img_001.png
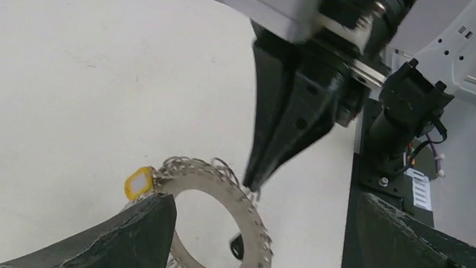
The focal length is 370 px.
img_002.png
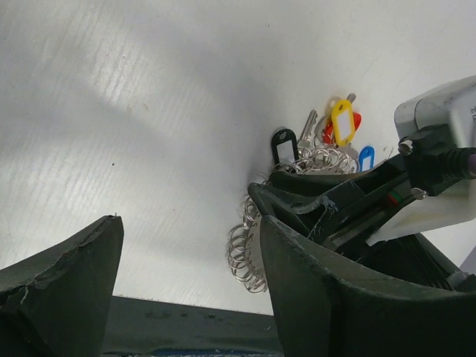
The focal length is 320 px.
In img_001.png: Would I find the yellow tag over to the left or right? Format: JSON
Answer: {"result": "left"}
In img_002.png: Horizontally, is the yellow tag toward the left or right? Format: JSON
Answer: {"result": "right"}
